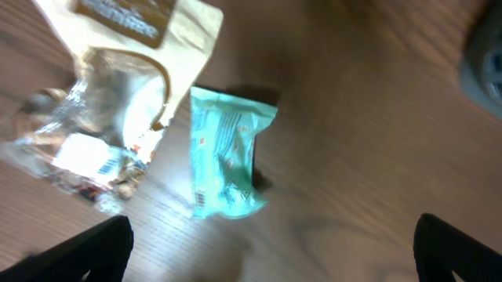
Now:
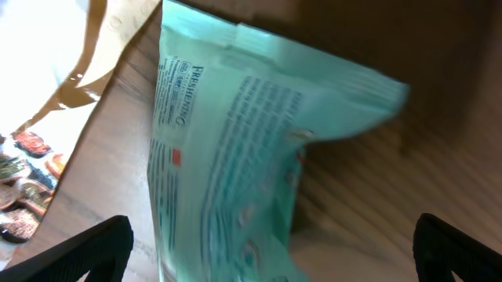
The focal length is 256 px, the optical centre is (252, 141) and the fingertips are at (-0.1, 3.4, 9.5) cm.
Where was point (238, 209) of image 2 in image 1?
[226, 158]
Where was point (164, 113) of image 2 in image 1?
[196, 128]
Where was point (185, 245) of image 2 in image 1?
[206, 175]
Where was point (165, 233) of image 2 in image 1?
[197, 174]
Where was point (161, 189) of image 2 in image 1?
[195, 156]
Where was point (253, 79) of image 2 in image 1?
[226, 111]
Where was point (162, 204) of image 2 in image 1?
[195, 162]
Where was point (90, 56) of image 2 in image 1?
[163, 110]
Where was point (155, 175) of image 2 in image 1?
[192, 151]
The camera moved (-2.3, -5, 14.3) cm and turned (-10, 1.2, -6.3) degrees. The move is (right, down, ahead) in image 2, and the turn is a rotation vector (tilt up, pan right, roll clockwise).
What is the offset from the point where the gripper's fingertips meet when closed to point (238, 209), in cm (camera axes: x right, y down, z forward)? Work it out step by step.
Match in image 1: (226, 158)
Lens distortion: small
Without the rotation = (226, 158) rotated by (10, -1.2, 6.3) degrees = (221, 110)
Shift in y = 110 - 209 = -99 px
Pixels from centre = 110 - 141 = -31 px
Depth = (focal length · move down - pixels from centre · move ahead) / shift = (256 · (-5) - (-31) · 14.3) / (-99) = (-1280 - (-443.3)) / (-99) = -836.7 / (-99) = 8.5 cm
Right of the camera = (x - centre x) · depth / focal length = (238 - 252) · 8.5 / 256 = -0.5 cm
Down from the camera = (y - centre y) · depth / focal length = (209 - 141) · 8.5 / 256 = 2.3 cm
Offset = (right, down, depth) - fingertips = (-0.5, 2.3, 8.5) - (-0.1, 3.4, 9.5) = (-0.4, -1.1, -1.0) cm
If I closed now, would that point be between the fingertips? maybe
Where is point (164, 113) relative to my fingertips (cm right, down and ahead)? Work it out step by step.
Match in image 1: (196, 128)
Lens distortion: small, but the point shifts too little to triangulate reliably
Depth ≈ 8.6 cm
Right of the camera = (x - centre x) · depth / focal length = (164 - 252) · 8.6 / 256 = -3.0 cm
Down from the camera = (y - centre y) · depth / focal length = (113 - 141) · 8.6 / 256 = -0.9 cm
Offset = (right, down, depth) - fingertips = (-3.0, -0.9, 8.6) - (-0.1, 3.4, 9.5) = (-2.9, -4.3, -0.9) cm
If I closed now, would that point be between the fingertips? no
